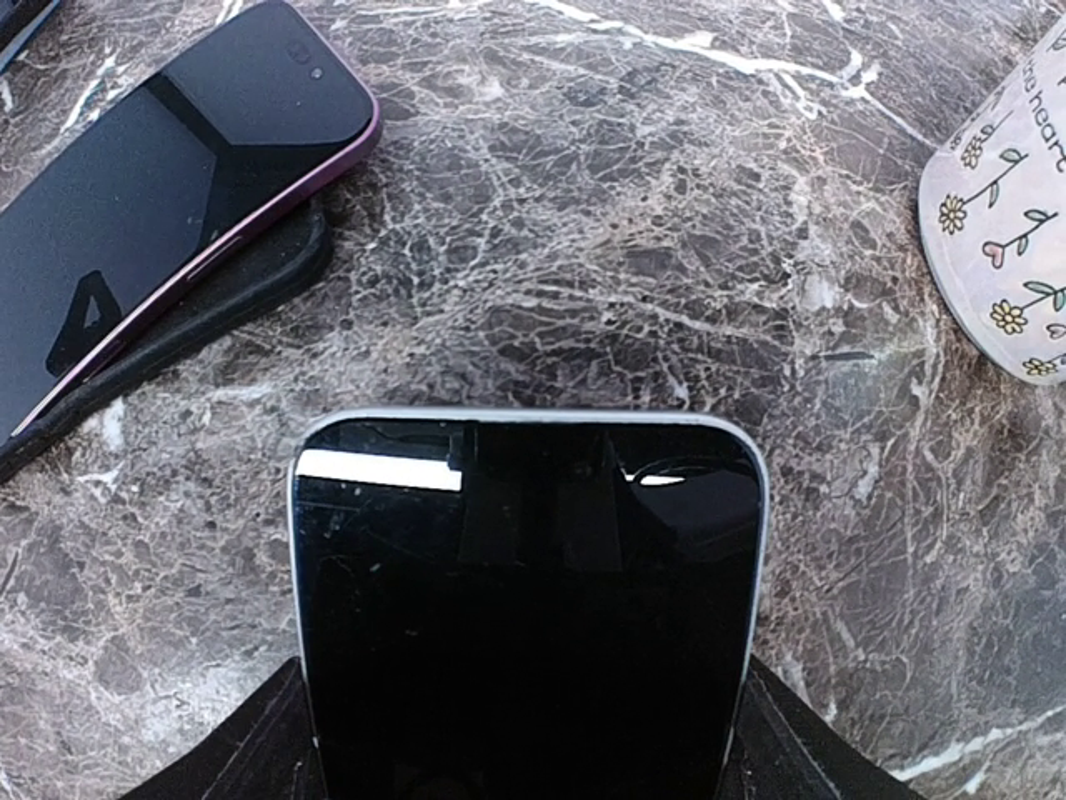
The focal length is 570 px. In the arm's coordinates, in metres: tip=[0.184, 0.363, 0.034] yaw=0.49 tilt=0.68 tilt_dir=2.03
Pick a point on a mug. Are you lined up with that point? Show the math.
Mug: at (993, 187)
Spot straight below the gripper: (519, 691)
Error right in the image ≈ 0.120 m
Error up in the image ≈ 0.106 m
Image right, in the arm's axes = (cos(yaw), sin(yaw)) = (cos(0.49), sin(0.49)) = (0.882, 0.471)
Image up, in the arm's axes = (-sin(yaw), cos(yaw)) = (-0.471, 0.882)
Move = error right · image right + error up · image up = 0.120 · (0.882, 0.471) + 0.106 · (-0.471, 0.882) = (0.056, 0.150) m
Goal = tip + move = (0.184, 0.363) + (0.056, 0.150) = (0.240, 0.513) m
Length of the move = √(0.056² + 0.150²) = 0.160 m
Lined up (within 0.02 m)? 0.160 ≥ 0.02, so no
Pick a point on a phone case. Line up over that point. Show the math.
Phone case: at (287, 259)
Spot straight below the gripper: (519, 691)
Error right in the image ≈ -0.054 m
Error up in the image ≈ 0.091 m
Image right, in the arm's axes = (cos(yaw), sin(yaw)) = (cos(0.49), sin(0.49)) = (0.882, 0.471)
Image up, in the arm's axes = (-sin(yaw), cos(yaw)) = (-0.471, 0.882)
Move = error right · image right + error up · image up = -0.054 · (0.882, 0.471) + 0.091 · (-0.471, 0.882) = (-0.090, 0.055) m
Goal = tip + move = (0.184, 0.363) + (-0.090, 0.055) = (0.094, 0.418) m
Length of the move = √((-0.090)² + 0.055²) = 0.105 m
Lined up already (within 0.02 m)? 0.105 ≥ 0.02, so no
